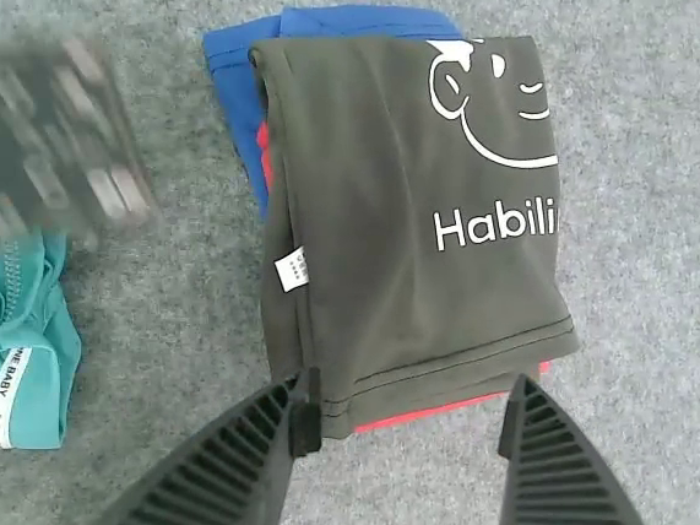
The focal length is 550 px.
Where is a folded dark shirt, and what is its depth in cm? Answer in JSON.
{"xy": [421, 195], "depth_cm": 26.3}
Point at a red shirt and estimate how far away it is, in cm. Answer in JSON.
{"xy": [413, 417], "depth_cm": 29.9}
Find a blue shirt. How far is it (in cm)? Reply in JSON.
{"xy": [232, 54], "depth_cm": 28.3}
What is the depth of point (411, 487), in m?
0.323
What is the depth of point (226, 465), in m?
0.097
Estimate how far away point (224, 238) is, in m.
0.288
